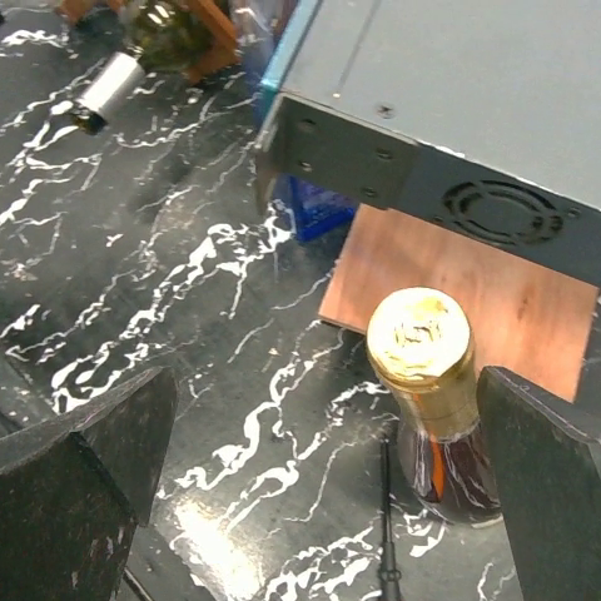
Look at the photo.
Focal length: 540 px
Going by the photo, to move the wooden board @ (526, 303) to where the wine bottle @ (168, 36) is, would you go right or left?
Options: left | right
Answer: left
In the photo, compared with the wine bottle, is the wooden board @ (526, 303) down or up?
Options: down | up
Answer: down
